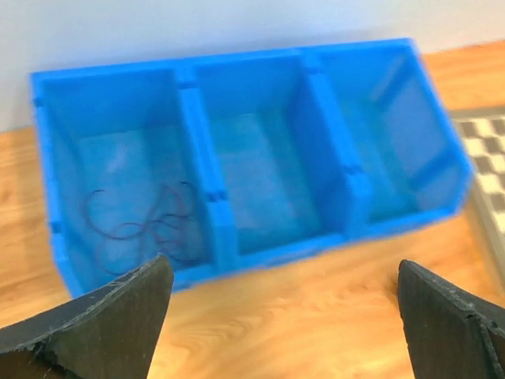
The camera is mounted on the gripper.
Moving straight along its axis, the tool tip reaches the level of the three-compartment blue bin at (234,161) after 12 in.
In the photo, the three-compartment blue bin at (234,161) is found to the left of the gripper.
